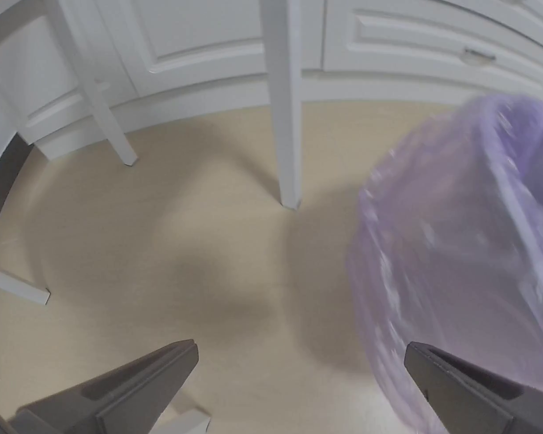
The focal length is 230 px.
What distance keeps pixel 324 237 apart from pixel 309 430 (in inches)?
10.22

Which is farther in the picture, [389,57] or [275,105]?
[389,57]

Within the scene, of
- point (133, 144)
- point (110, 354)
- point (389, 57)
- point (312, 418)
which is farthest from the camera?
point (133, 144)

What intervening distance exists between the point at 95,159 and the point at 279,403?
25.35 inches

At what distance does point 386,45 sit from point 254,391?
2.124ft

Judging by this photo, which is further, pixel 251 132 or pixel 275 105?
pixel 251 132

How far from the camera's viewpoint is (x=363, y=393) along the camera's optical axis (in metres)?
0.214

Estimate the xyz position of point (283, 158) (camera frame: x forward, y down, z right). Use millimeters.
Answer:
(271, -71, 14)

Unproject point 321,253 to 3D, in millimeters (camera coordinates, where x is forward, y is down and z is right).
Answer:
(317, 52, 71)

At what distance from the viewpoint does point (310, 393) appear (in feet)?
0.731

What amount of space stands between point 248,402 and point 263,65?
0.566 m

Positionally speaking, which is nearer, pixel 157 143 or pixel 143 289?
pixel 143 289

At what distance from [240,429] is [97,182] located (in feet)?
1.780

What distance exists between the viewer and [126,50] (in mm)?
353

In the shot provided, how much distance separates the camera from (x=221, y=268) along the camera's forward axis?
32.0 cm

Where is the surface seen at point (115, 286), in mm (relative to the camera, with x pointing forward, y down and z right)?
(322, 106, -252)

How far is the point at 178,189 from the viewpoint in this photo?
40.8cm

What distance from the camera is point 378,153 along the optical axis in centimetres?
41.1

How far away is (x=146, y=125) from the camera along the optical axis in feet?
1.733

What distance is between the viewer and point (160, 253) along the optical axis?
344 millimetres

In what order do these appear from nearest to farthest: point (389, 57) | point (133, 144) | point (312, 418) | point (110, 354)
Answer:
point (312, 418) → point (110, 354) → point (389, 57) → point (133, 144)

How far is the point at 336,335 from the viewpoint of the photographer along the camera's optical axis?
0.842 feet

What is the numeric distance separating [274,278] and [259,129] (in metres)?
0.317
